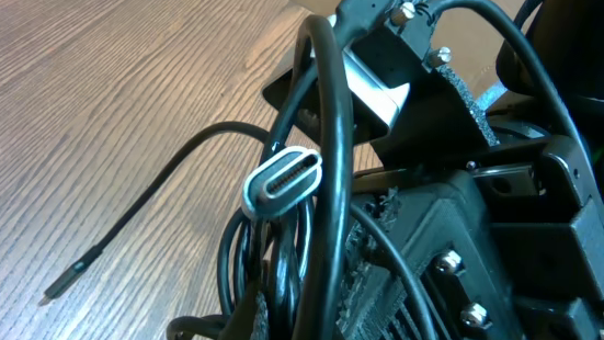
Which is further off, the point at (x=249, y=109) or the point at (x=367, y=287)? the point at (x=249, y=109)
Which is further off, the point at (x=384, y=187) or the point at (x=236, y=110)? the point at (x=236, y=110)
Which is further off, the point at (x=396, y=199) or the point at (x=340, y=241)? the point at (x=396, y=199)
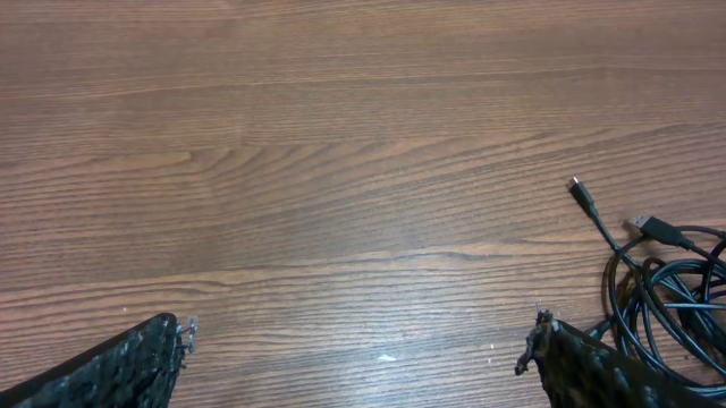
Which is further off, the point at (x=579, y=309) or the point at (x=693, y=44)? the point at (x=693, y=44)
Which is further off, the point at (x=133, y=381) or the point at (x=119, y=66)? the point at (x=119, y=66)
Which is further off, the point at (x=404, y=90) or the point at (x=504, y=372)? the point at (x=404, y=90)
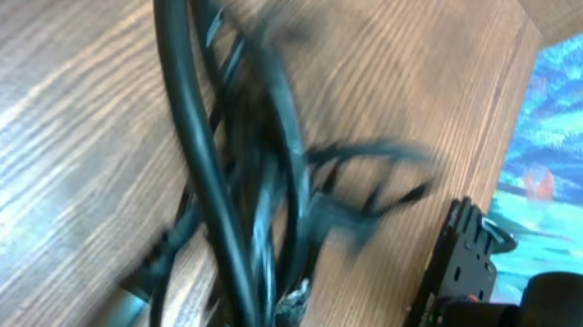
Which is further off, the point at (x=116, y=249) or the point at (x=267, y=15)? the point at (x=267, y=15)
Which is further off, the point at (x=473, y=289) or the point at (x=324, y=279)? the point at (x=473, y=289)
